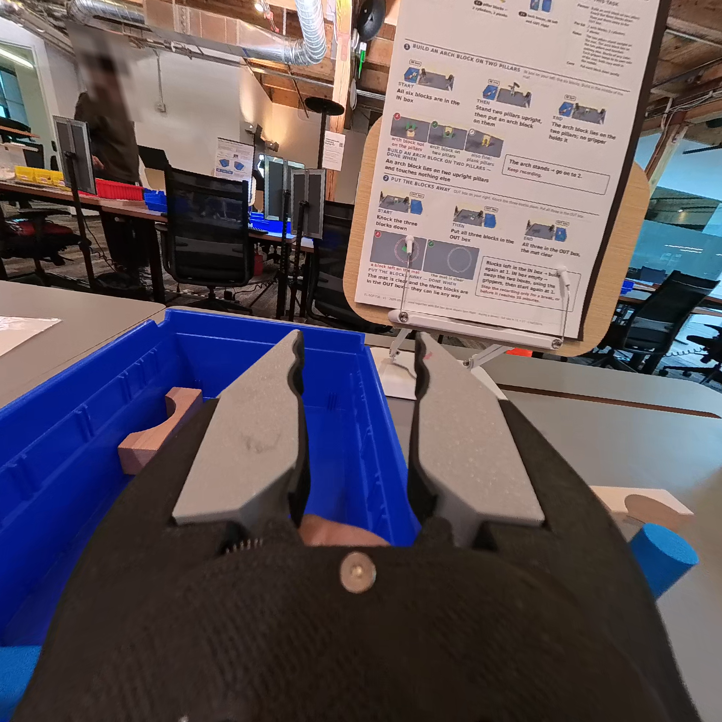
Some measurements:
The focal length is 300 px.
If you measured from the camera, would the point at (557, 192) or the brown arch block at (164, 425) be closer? the brown arch block at (164, 425)
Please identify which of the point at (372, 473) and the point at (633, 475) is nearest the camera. the point at (372, 473)
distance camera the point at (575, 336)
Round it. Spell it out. thirty-eight centimetres
